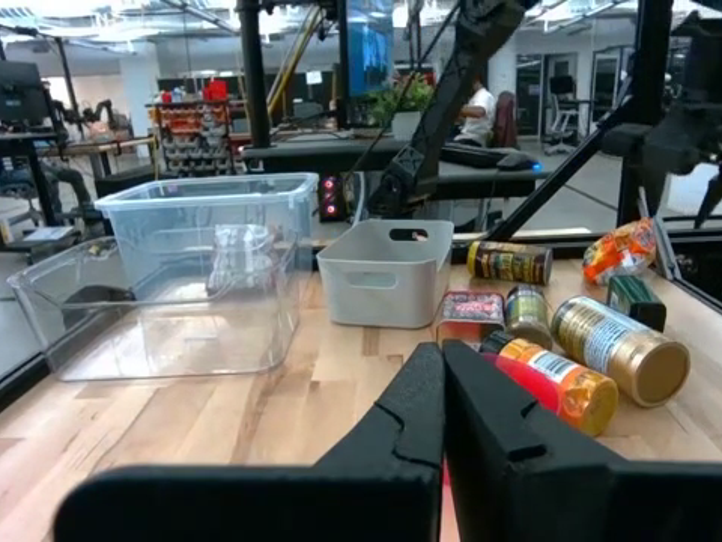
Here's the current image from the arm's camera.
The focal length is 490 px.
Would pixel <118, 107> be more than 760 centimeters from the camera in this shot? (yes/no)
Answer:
no
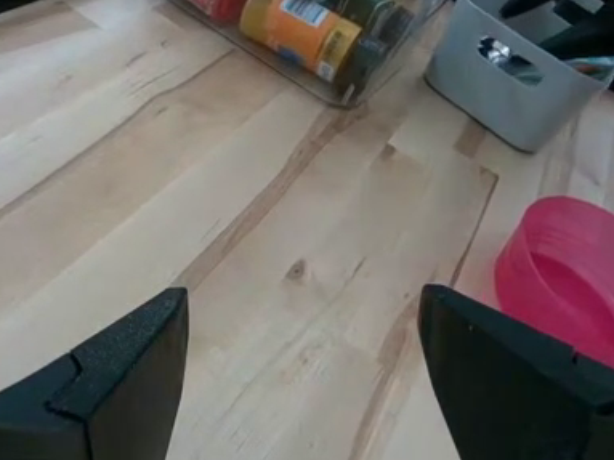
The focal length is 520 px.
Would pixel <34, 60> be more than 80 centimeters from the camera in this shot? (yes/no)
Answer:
no
